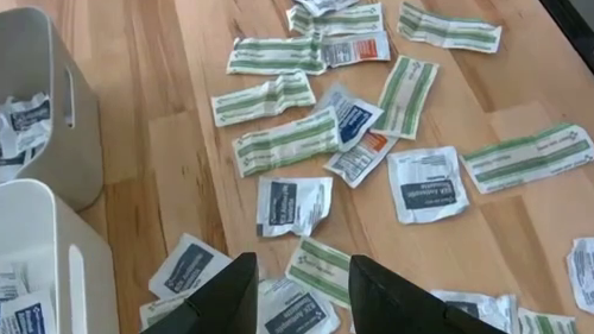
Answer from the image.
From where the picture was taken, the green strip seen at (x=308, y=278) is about 0.261 metres away.
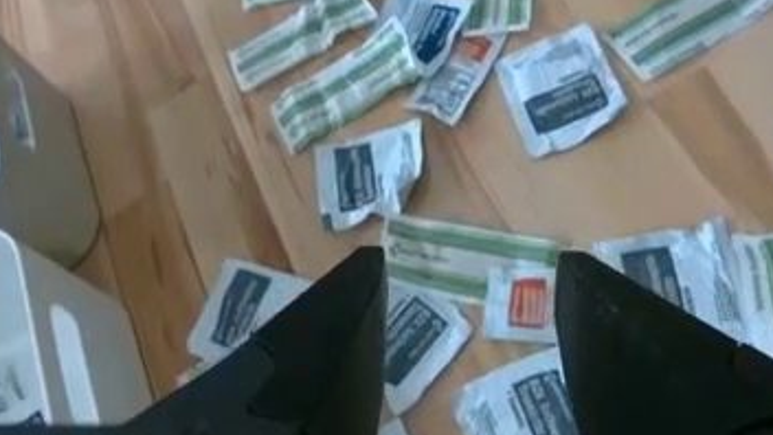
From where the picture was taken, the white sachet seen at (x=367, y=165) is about 0.347 metres away.
